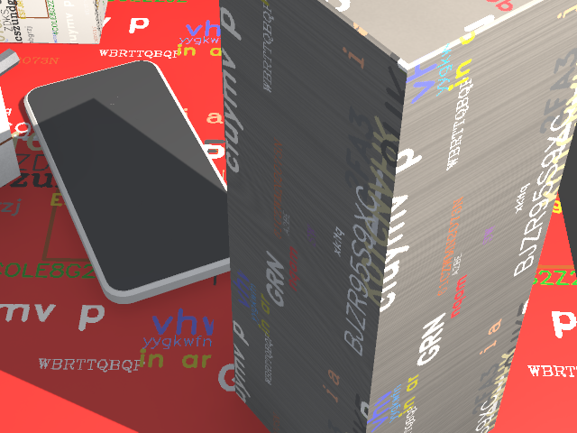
Prompt: Distance between the spot at pixel (540, 216) and the phone located at (133, 179) please
No need to be exact.
Response: 9 inches.

Prompt: Find out if the phone located at (133, 179) is farther than 10 inches from the camera
Response: Yes.

Prompt: what is distance of the spot at pixel (237, 337) to the camera
No need to be exact.
Response: 16 inches.

Prompt: Tell me: the spot at pixel (562, 223) or the spot at pixel (540, 216), which is nearer the camera?
Response: The spot at pixel (540, 216).

Prompt: Give the depth of the spot at pixel (152, 57) relative to the camera. No need to be exact.
Response: 23 inches.

Prompt: how far away is the spot at pixel (419, 426) from the camera in this shot
No need to be exact.
Response: 15 inches.

Prompt: How far does the spot at pixel (110, 130) lie from the point of view of this shot? No need to be exact.
Response: 21 inches.

